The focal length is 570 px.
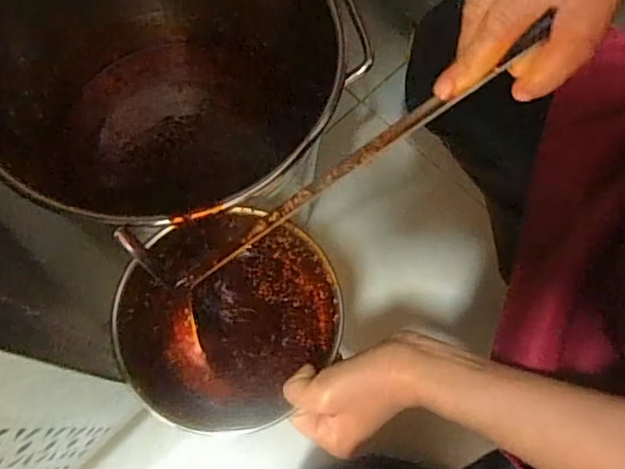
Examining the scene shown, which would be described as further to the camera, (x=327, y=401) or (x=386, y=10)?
(x=386, y=10)

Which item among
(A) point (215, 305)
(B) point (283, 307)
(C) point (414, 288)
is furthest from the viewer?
(C) point (414, 288)

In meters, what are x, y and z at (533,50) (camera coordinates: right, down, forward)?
(0.103, -0.086, 0.265)

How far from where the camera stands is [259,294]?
46.5cm

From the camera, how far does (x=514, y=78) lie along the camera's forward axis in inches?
10.99

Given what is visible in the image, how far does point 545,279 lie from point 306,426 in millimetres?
197

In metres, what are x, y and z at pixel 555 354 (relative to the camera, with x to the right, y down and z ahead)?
(0.160, 0.079, 0.375)

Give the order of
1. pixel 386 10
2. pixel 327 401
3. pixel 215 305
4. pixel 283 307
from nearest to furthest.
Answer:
1. pixel 327 401
2. pixel 215 305
3. pixel 283 307
4. pixel 386 10

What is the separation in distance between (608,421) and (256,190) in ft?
0.890

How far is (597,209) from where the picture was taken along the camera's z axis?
43.0 centimetres

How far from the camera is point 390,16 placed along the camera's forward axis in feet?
2.621

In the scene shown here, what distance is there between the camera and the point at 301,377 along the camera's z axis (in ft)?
1.232

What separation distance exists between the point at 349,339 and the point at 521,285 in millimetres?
323

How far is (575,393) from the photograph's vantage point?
0.325 meters

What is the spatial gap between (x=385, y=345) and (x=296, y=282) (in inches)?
4.92

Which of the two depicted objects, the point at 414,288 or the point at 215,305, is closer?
the point at 215,305

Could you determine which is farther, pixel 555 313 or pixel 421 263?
pixel 421 263

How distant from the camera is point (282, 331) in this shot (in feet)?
1.501

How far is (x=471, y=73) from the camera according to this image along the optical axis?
28.0 centimetres

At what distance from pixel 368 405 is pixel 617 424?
140 mm

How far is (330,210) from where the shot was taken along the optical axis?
742mm

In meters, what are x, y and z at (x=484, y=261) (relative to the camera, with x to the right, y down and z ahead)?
(0.219, 0.035, 0.723)

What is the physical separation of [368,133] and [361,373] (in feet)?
1.594
